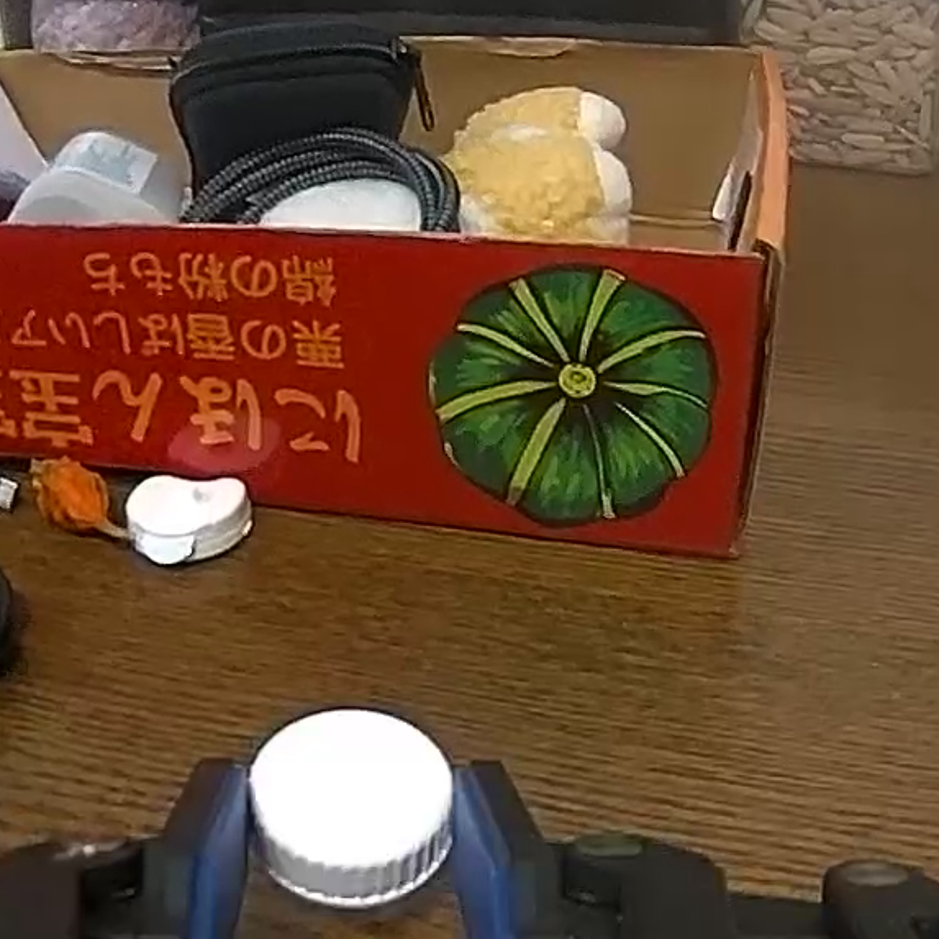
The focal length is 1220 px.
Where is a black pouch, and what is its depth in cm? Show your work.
Pixel: (261, 86)
Endpoints: (174, 116), (417, 55)
Apparent span = sqrt((417 - 174)^2 + (116 - 55)^2) = 251 px
Actual span ≈ 7.4 cm
Depth = focal length * actual span / apparent span = 1220 * 7.4 / 251 = 36.0 cm
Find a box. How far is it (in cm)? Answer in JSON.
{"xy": [443, 381], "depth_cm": 25.6}
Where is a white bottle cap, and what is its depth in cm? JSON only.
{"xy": [351, 795], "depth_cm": 14.9}
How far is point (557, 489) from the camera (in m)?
0.262
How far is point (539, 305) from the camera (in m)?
0.240
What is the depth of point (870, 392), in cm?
32.8
